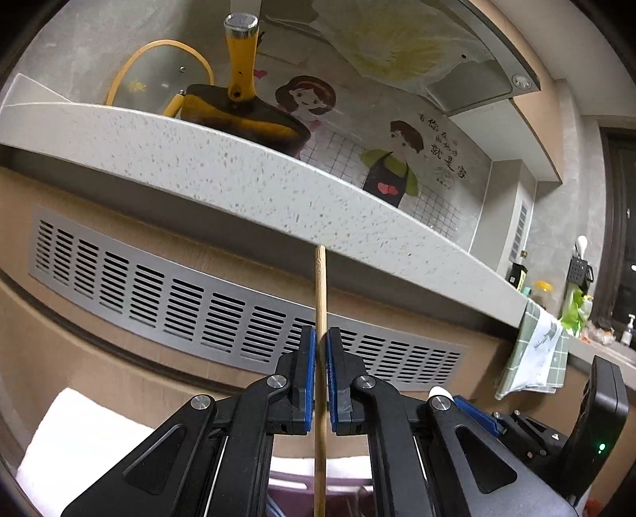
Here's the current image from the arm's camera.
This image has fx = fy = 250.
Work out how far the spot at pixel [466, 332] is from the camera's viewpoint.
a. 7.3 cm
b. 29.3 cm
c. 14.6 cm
b.
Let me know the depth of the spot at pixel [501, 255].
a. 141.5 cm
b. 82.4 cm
b.
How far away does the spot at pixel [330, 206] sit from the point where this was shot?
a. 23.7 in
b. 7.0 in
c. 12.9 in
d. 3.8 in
b.
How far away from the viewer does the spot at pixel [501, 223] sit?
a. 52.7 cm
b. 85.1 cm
b.
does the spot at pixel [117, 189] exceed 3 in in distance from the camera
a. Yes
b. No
a.
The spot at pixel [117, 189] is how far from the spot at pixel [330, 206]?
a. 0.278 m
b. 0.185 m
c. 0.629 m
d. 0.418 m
b.
